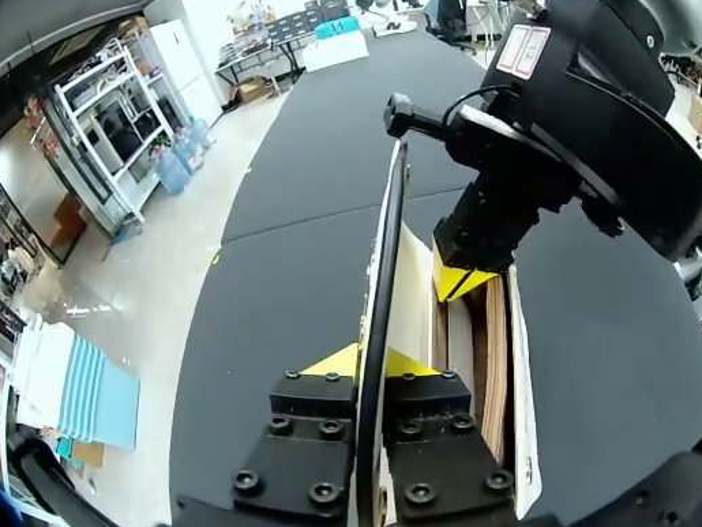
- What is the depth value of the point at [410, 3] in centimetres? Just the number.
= 336
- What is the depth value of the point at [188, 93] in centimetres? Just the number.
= 341
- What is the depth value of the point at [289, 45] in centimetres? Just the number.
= 374
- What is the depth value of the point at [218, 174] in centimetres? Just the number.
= 259
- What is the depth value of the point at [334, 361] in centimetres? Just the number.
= 10
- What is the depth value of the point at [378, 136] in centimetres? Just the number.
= 56
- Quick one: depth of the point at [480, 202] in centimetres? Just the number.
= 13
